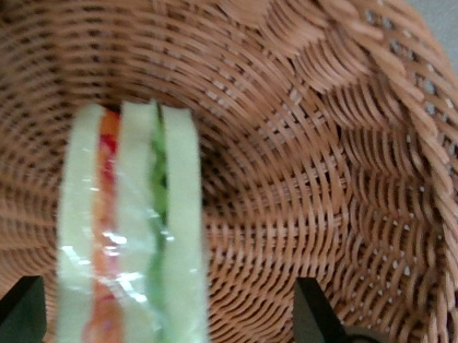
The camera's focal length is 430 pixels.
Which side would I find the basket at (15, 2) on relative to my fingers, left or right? left
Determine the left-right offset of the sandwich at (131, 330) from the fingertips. left by 0.5 inches
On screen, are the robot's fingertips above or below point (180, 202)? below
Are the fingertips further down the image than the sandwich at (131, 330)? no
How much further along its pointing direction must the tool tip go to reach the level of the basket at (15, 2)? 1.0 inches
